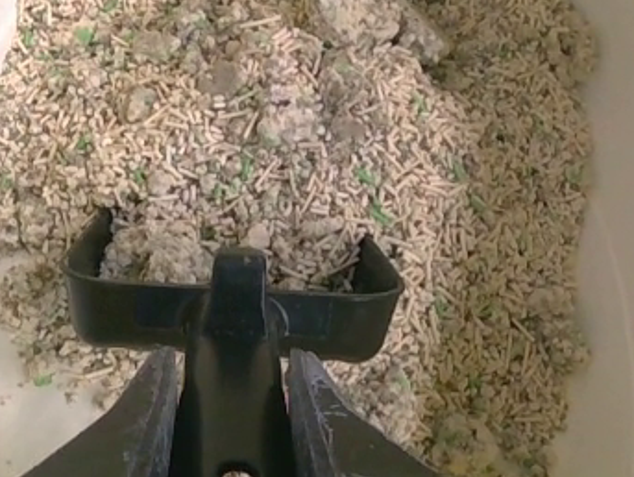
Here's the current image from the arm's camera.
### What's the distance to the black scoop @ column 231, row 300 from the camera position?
15.3 cm

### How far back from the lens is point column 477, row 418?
28.4 cm

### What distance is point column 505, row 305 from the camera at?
29.0 cm

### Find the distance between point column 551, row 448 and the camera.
28.7 cm

